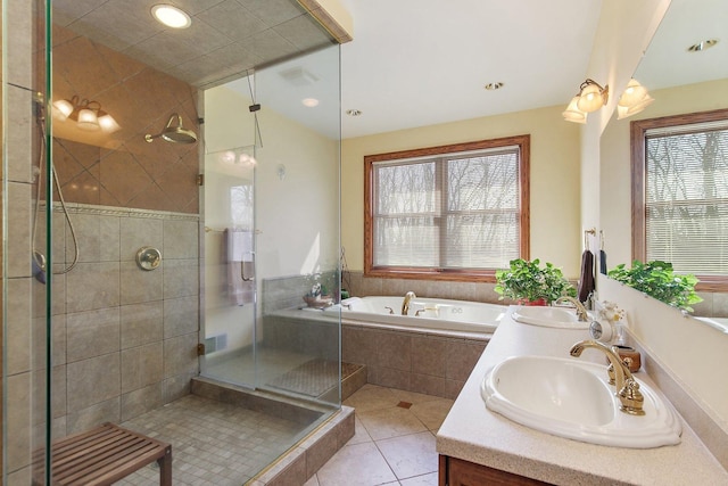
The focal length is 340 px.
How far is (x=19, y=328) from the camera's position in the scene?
2.84 ft

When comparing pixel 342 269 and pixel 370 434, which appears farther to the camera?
pixel 342 269

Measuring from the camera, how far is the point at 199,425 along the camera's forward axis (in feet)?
7.09

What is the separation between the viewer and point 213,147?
2.76 m

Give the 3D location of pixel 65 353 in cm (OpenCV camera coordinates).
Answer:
(-168, 62, 192)

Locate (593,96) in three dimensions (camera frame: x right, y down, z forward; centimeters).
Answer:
(130, -83, 194)

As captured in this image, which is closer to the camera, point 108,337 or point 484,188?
point 108,337

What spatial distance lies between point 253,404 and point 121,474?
0.89m

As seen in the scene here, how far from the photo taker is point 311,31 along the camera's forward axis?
2.12 m

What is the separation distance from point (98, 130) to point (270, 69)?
1186mm

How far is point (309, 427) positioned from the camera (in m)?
1.96

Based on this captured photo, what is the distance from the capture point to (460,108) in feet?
11.5

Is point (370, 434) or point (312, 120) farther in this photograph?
point (312, 120)

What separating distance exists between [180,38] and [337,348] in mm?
2291

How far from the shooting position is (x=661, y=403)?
2.81ft

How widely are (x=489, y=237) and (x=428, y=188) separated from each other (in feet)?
2.98

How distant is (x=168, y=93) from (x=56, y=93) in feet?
2.94

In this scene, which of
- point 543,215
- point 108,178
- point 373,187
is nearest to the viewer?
point 108,178

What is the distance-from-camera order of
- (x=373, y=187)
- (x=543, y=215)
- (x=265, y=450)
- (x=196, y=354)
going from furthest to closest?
(x=373, y=187)
(x=543, y=215)
(x=196, y=354)
(x=265, y=450)

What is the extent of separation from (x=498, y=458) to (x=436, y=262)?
3.37 metres

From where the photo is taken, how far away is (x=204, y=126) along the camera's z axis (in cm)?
269

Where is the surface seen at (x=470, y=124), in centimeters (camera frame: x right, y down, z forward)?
(118, -131, 380)

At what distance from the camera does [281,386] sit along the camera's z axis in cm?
231
